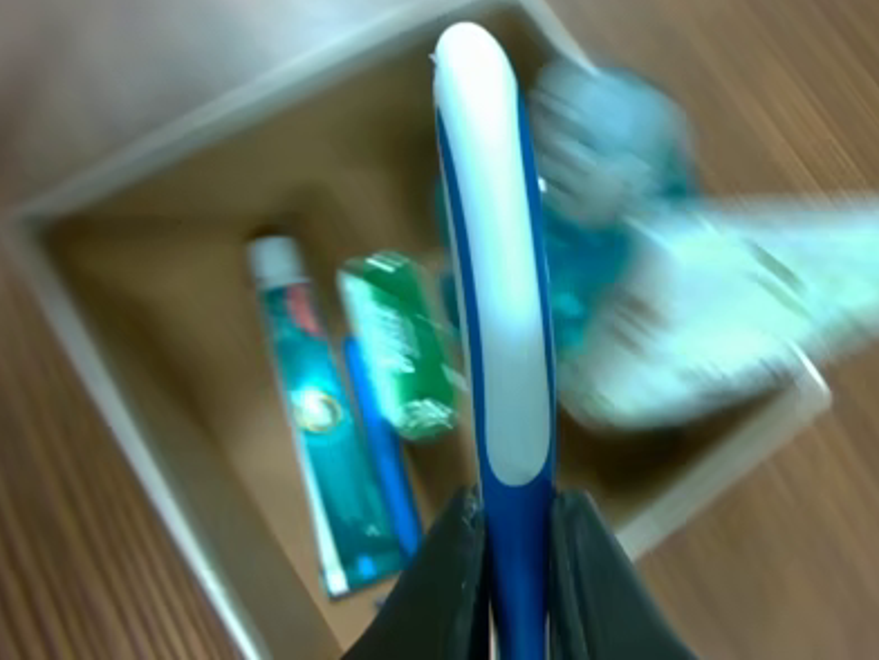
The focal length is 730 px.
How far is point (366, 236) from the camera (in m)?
0.333
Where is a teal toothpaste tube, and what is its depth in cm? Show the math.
Position in the image: (359, 551)
Endpoints: (288, 239), (367, 585)
Apparent size = sqrt((367 - 288)**2 + (585 - 239)**2) = 355 px
Actual size ~ 14.5 cm
Depth = focal length * actual size / apparent size = 730 * 14.5 / 355 = 29.8 cm
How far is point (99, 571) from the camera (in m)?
0.278
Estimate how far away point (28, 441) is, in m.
0.288
